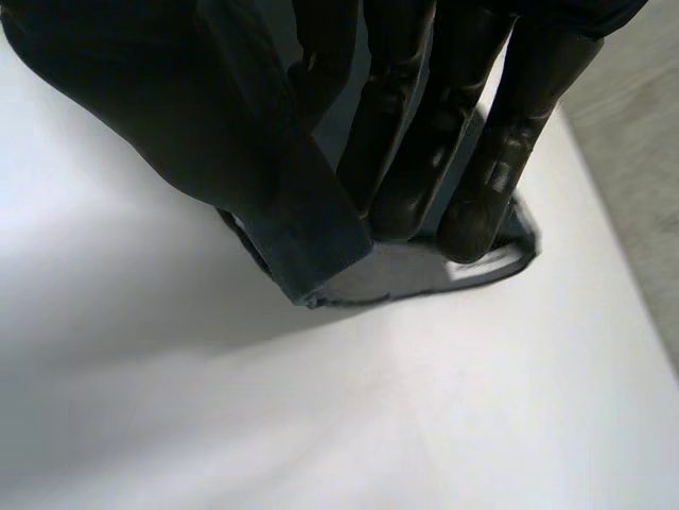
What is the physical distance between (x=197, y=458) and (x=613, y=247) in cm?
66.9

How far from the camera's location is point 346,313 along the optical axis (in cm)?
27.5

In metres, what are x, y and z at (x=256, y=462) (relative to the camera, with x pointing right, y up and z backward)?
(-0.040, -0.106, -0.210)

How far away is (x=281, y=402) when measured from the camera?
0.23 m

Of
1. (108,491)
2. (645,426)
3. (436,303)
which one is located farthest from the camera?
(645,426)

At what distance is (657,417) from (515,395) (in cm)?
32.5

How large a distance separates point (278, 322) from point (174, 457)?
0.281ft

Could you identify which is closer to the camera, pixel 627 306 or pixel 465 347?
pixel 465 347

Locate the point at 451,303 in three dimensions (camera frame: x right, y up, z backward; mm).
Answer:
(95, -42, -342)

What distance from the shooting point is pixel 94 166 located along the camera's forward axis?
210 mm

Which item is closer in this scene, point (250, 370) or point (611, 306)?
point (250, 370)

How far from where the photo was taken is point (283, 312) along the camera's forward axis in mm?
248

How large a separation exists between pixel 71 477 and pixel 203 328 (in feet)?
0.26

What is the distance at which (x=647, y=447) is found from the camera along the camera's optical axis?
0.49 meters

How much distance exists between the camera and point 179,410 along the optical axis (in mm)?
197

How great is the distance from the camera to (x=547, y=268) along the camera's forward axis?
1.557ft

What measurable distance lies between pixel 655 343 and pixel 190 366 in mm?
680

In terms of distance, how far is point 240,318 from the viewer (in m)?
0.23

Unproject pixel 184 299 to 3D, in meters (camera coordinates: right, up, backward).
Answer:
(-0.078, -0.025, -0.216)

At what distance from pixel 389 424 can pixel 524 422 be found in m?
0.15

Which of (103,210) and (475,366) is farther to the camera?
(475,366)

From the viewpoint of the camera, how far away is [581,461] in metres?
0.39

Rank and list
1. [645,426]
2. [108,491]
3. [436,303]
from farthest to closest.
[645,426]
[436,303]
[108,491]
